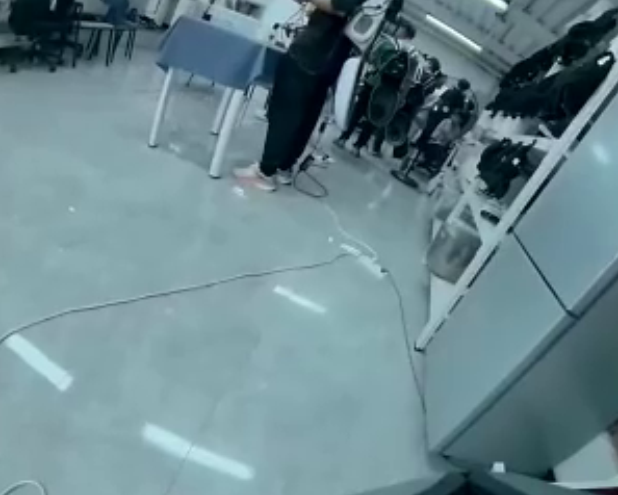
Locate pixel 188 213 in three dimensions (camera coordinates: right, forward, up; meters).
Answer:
(-0.573, 1.624, 0.169)

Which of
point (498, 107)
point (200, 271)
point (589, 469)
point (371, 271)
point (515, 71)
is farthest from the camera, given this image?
point (515, 71)

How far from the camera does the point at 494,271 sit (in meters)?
0.931

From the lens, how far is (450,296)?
1.154 meters

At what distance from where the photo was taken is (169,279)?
1222mm

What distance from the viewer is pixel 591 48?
3.209ft

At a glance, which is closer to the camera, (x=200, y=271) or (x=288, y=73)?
(x=200, y=271)

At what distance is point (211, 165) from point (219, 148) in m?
0.115

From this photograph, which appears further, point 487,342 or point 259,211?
point 259,211

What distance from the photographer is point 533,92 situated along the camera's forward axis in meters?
1.260

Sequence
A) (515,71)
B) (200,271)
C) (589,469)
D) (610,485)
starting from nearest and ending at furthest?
(610,485), (589,469), (200,271), (515,71)

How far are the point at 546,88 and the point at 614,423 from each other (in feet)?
4.784

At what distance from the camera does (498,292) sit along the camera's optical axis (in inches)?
32.84

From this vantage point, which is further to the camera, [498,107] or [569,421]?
[498,107]

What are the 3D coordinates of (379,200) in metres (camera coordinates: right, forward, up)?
(0.596, 2.799, 0.425)

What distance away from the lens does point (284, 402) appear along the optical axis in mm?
914

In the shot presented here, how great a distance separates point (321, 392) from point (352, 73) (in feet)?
5.260

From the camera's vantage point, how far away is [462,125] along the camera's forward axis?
413.2 centimetres

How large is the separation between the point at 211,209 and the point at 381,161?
3053mm

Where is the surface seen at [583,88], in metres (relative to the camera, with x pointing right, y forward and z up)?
(0.837, 0.770, 0.617)

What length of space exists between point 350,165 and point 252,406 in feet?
9.524

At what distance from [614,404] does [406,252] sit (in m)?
1.640

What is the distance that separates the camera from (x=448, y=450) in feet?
2.545
